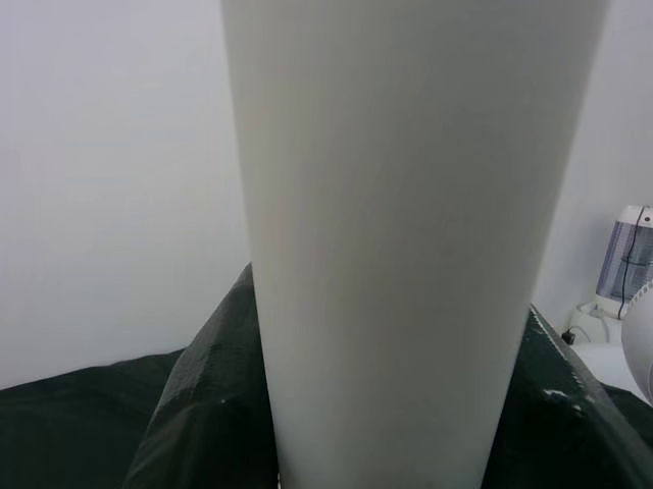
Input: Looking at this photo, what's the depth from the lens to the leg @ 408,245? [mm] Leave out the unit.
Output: 54
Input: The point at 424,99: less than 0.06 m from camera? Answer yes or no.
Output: Yes.
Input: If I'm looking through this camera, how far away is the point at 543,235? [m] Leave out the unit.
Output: 0.059
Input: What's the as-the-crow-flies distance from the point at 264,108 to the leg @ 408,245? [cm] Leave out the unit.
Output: 2.5
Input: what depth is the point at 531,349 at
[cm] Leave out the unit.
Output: 6.3
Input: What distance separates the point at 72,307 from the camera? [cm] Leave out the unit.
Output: 50.4
